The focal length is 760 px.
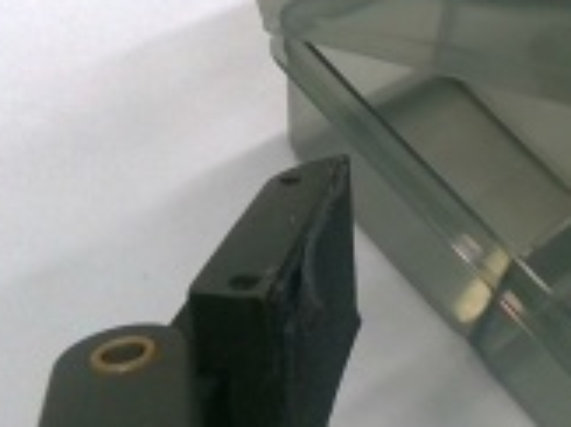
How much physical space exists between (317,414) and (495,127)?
0.116m

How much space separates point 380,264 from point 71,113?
77 millimetres

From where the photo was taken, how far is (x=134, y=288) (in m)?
0.162

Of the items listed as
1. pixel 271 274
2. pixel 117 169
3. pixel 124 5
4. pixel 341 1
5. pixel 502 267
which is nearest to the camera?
pixel 271 274

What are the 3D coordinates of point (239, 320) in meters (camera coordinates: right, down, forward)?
(-0.004, 0.010, 0.074)

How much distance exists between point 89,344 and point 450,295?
3.39 inches

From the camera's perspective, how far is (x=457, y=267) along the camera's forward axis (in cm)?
13.7

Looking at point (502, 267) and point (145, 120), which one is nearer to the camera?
point (502, 267)

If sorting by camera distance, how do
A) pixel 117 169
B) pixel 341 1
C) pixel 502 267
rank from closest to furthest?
1. pixel 502 267
2. pixel 341 1
3. pixel 117 169

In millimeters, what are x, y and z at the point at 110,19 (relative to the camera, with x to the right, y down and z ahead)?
(-41, -47, 199)

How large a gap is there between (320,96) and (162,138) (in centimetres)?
5.1

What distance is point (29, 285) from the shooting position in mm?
162

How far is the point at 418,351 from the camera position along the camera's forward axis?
15.3 centimetres

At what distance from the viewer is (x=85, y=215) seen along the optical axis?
0.170 meters

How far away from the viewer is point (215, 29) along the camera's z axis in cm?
19.8

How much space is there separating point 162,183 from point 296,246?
0.097m

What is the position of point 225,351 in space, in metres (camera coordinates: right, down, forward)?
(-0.005, 0.013, 0.075)

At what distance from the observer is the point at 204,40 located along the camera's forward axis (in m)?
0.196

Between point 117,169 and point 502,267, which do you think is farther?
point 117,169

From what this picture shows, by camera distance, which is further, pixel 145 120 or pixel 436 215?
pixel 145 120

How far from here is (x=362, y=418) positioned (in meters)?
0.147

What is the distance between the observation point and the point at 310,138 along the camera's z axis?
0.166 metres
